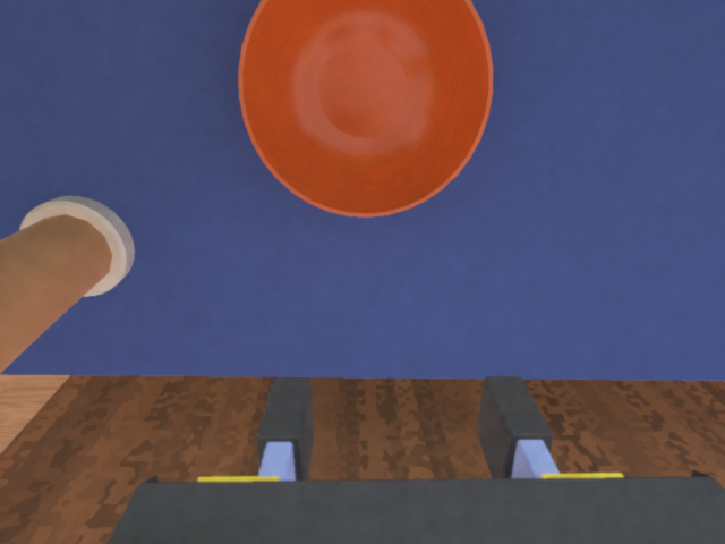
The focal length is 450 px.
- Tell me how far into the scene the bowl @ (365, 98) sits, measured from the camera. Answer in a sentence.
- Seen from the camera, the bowl @ (365, 98) lies at a depth of 36.9 cm.
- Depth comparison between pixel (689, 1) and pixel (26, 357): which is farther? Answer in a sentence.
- Comparing how far pixel (689, 1) and pixel (26, 357) are from the camera, the farther is pixel (26, 357).
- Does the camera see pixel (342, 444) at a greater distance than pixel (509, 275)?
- Yes.
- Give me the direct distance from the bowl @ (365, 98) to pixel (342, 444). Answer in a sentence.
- The estimated distance from pixel (342, 444) to the bowl @ (365, 98) is 52.3 cm.
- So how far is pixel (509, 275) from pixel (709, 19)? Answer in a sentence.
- Pixel (709, 19) lies at a distance from pixel (509, 275) of about 25.7 cm.
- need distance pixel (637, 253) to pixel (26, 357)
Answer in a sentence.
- In the real scene, pixel (637, 253) and pixel (26, 357) are separated by 61.8 cm, point to point.
